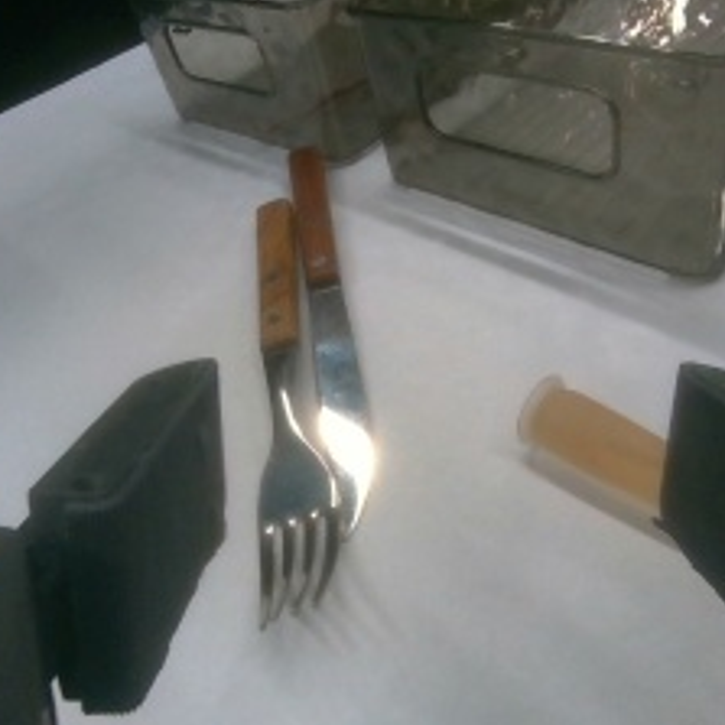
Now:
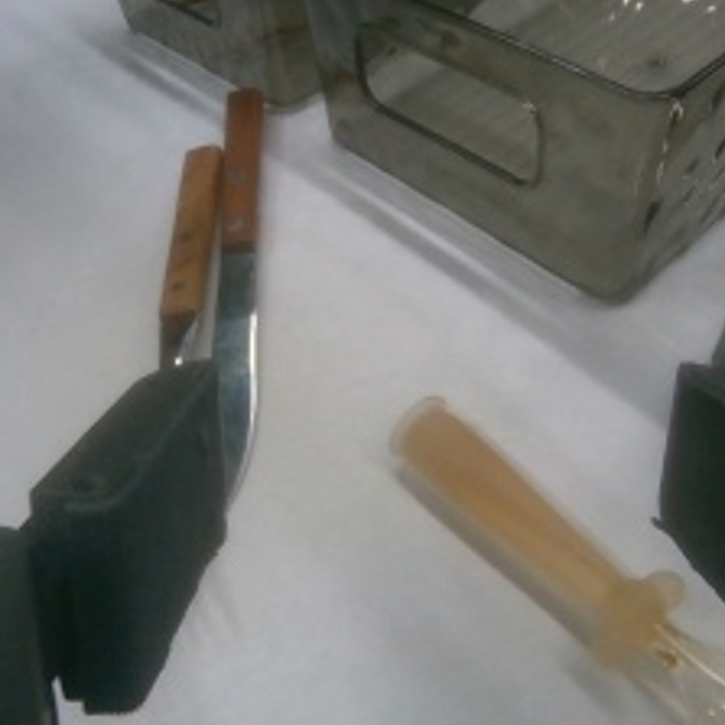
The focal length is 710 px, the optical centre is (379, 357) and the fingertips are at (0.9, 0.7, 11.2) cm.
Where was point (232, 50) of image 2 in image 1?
[286, 120]
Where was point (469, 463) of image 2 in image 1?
[604, 432]
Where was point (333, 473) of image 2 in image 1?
[460, 468]
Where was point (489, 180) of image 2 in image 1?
[564, 183]
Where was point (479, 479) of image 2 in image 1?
[618, 446]
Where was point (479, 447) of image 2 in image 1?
[610, 416]
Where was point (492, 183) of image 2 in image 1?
[567, 186]
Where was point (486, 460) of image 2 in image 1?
[620, 427]
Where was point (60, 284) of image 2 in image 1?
[151, 338]
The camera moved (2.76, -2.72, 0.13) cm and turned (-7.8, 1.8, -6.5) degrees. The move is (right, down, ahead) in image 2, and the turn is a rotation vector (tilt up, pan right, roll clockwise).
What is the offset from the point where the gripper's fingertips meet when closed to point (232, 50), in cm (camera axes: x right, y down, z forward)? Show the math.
Same point in image 1: (286, 120)
Lens distortion: small
Corrected for the turn = (286, 120) rotated by (7.8, -1.8, 6.5) degrees = (292, -6)
Parallax in x = 292 - 232 = 60 px
Pixels from centre = 292 - 379 = -87 px
Depth = (focal length * move right - pixels from centre * move ahead) / parallax = (710 * 2.76 - (-87) * 0.13) / 60 = (1959.6 - (-11.31)) / 60 = 1970.91 / 60 = 32.8 cm
Right of the camera = (x - centre x) * depth / focal length = (232 - 379) * 32.8 / 710 = -6.8 cm
Down from the camera = (y - centre y) * depth / focal length = (50 - 357) * 32.8 / 710 = -14.2 cm
From the fingertips = (right, down, depth) - fingertips = (-6.8, -14.2, 32.8) - (0.9, 0.7, 11.2) = (-7.7, -14.9, 21.6) cm
Between the fingers? no
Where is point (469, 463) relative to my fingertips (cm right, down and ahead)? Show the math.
Same point in image 1: (604, 432)
Lens distortion: small
Corrected for the turn = (604, 432) rotated by (7.8, -1.8, 6.5) degrees = (574, 358)
Parallax in x = 574 - 469 = 105 px
Pixels from centre = 574 - 379 = 195 px
Depth = (focal length * move right - pixels from centre * move ahead) / parallax = (710 * 2.76 - 195 * 0.13) / 105 = (1959.6 - 25.35) / 105 = 1934.25 / 105 = 18.4 cm
Right of the camera = (x - centre x) * depth / focal length = (469 - 379) * 18.4 / 710 = 2.3 cm
Down from the camera = (y - centre y) * depth / focal length = (463 - 357) * 18.4 / 710 = 2.7 cm
From the fingertips = (right, down, depth) - fingertips = (2.3, 2.7, 18.4) - (0.9, 0.7, 11.2) = (1.4, 2.0, 7.2) cm
Between the fingers? no
